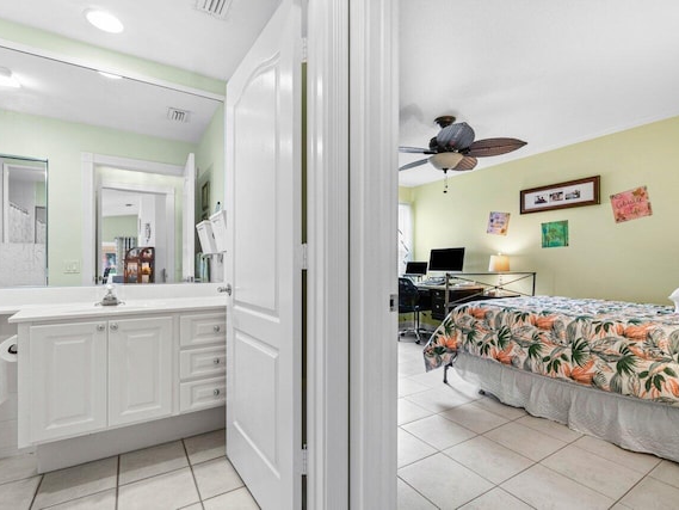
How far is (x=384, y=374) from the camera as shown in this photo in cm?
116

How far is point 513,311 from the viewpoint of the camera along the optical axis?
8.43ft

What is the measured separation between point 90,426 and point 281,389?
1.11 metres

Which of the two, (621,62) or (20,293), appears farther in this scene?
(621,62)

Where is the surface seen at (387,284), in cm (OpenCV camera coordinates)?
(17, 10, 118)

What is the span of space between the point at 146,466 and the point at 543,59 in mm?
3483

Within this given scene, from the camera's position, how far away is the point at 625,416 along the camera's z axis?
2.00 m

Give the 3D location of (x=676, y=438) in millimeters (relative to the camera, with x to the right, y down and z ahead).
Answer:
(1823, 995, 1823)

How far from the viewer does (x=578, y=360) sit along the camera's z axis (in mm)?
2143

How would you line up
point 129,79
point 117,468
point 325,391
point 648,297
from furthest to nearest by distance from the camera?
point 648,297 > point 129,79 > point 117,468 > point 325,391

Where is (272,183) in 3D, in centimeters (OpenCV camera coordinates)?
(-27, -29, 138)

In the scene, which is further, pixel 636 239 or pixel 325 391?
pixel 636 239

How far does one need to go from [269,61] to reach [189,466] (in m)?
2.01

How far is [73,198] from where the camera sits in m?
2.08

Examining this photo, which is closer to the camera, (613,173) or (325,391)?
(325,391)

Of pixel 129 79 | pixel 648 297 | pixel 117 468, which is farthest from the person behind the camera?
pixel 648 297

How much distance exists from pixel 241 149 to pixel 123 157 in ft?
3.45

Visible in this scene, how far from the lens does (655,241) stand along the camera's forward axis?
319cm

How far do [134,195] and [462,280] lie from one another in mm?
4210

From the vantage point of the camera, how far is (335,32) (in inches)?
45.6

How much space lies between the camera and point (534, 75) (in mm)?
2546

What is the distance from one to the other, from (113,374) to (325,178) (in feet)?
4.91

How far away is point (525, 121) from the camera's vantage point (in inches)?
131
